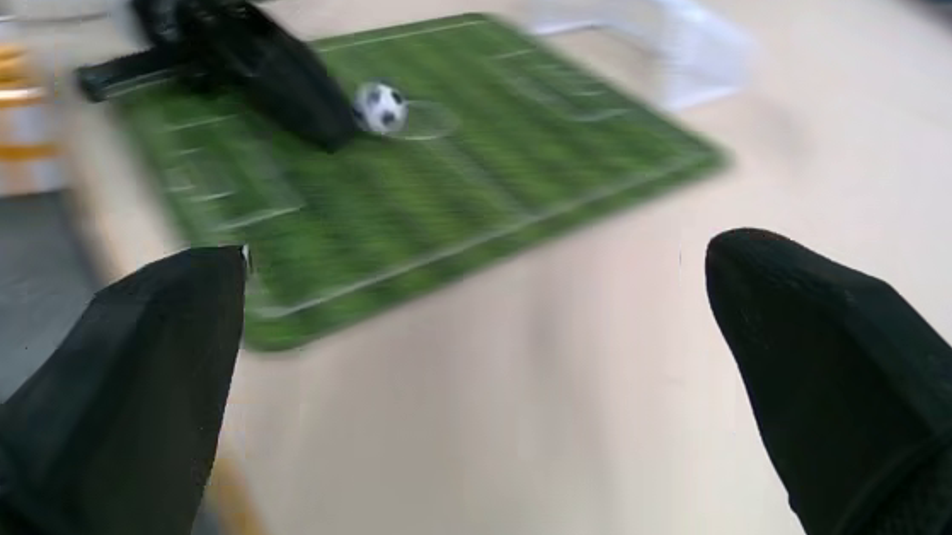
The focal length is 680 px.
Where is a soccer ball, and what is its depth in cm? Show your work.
Location: (380, 109)
Edges: (353, 109), (407, 109)
Apparent span = 407 − 353 = 54 px
Physical span ≈ 2.3 cm
Distance from the camera = focal length × physical span / apparent span = 680 × 2.3 / 54 = 29.0 cm
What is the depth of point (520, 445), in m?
0.177
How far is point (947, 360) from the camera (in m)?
0.064
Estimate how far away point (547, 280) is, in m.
0.229
